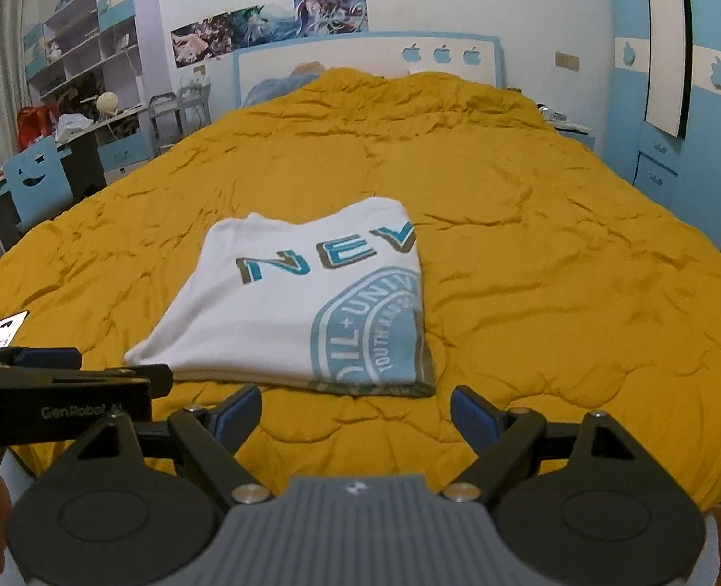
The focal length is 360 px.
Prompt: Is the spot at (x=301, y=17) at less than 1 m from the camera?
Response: no

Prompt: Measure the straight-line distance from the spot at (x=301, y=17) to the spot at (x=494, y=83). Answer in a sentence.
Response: The spot at (x=494, y=83) lies at a distance from the spot at (x=301, y=17) of about 1.18 m.

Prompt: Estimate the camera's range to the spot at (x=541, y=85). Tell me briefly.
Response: The spot at (x=541, y=85) sits 1.70 m from the camera.

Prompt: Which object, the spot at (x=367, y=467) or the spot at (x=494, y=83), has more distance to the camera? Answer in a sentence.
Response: Of the spot at (x=367, y=467) and the spot at (x=494, y=83), the one sitting further away is the spot at (x=494, y=83).

